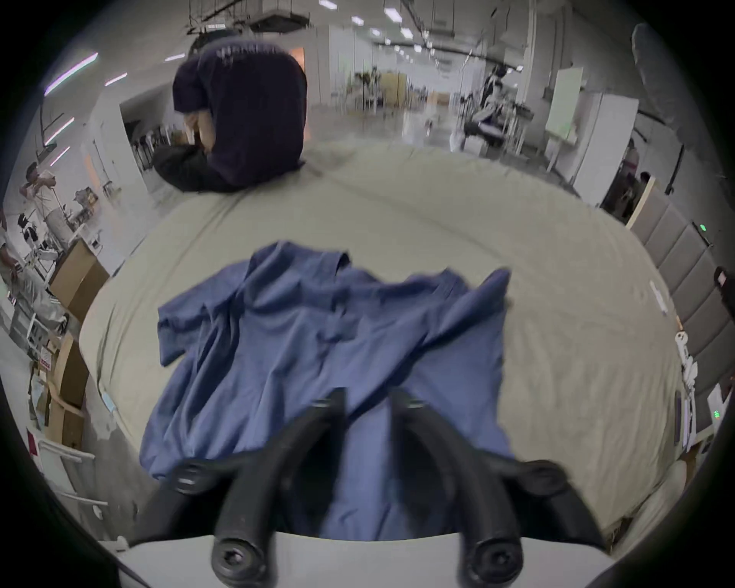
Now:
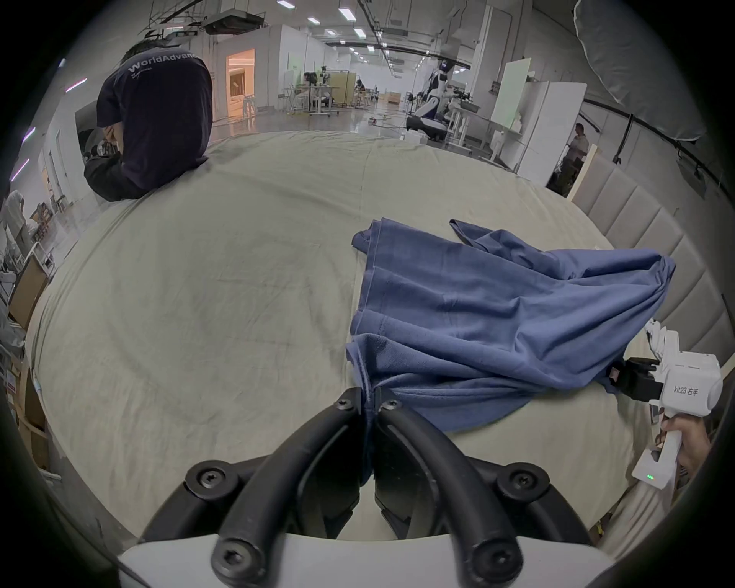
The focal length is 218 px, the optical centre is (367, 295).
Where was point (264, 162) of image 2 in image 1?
[382, 178]
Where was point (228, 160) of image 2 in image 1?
[334, 167]
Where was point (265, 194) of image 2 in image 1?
[411, 222]
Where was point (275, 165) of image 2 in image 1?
[397, 185]
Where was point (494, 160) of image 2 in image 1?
[551, 171]
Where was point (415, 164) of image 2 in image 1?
[516, 197]
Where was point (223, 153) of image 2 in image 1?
[321, 157]
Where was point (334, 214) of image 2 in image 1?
[487, 258]
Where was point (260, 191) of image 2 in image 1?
[404, 217]
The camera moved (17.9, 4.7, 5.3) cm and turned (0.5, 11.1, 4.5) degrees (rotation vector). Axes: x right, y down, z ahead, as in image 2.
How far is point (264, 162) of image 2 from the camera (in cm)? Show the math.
Same point in image 1: (382, 178)
Lens distortion: too large to triangulate
Estimated depth ~ 44.7 cm
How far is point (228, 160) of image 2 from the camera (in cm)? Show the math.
Same point in image 1: (334, 167)
Lens distortion: too large to triangulate
Estimated depth ~ 46.9 cm
